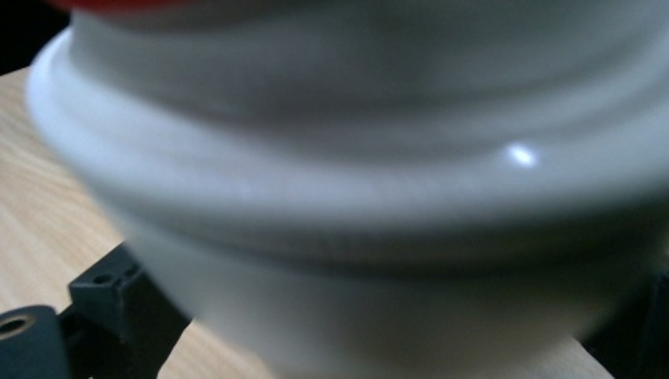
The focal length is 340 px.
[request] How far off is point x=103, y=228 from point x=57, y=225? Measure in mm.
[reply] Roughly 33 mm in a straight line.
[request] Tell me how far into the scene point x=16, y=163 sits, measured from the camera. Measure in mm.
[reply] That's 275 mm.
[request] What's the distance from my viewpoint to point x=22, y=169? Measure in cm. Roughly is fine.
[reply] The camera is 27 cm from point x=22, y=169.
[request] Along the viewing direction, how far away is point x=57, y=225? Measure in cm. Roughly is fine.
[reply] Roughly 22 cm.
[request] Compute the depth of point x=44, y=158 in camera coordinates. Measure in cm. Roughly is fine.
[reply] Maybe 28 cm.
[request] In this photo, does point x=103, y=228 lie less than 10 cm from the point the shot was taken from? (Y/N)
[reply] N
